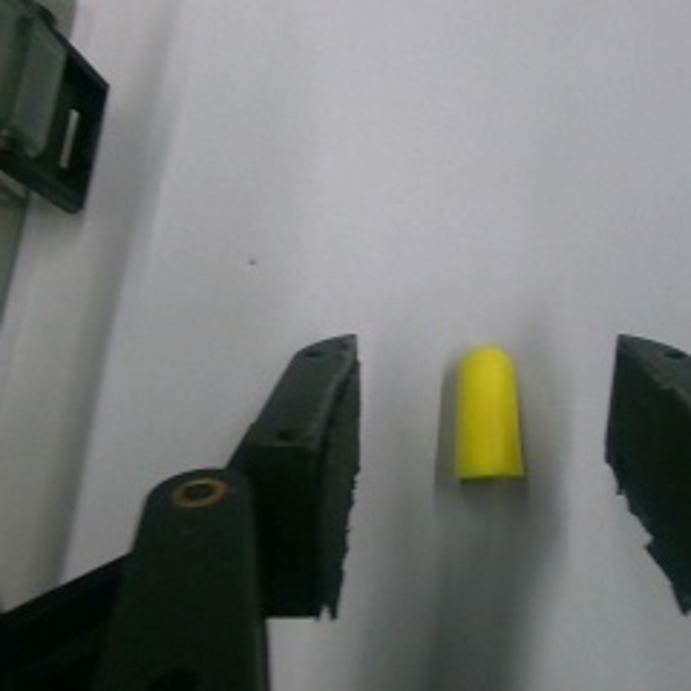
width of the yellow earplug = 0.01 m
the yellow earplug camera distance = 0.11 m
